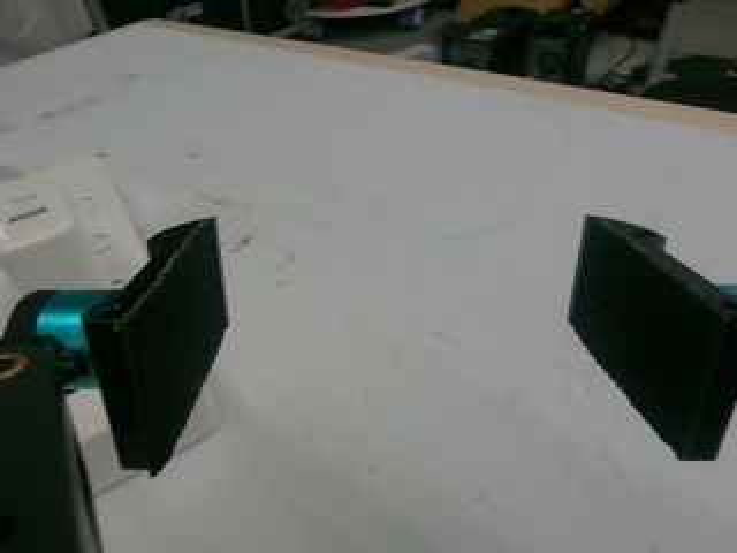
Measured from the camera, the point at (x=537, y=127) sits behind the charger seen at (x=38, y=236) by 20 cm.
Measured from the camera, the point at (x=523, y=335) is 22 cm away.
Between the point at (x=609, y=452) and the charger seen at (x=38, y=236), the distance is 21 cm.
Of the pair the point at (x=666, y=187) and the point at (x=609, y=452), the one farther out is the point at (x=666, y=187).
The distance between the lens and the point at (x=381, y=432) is 19 cm.
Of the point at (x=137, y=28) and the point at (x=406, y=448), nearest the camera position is the point at (x=406, y=448).
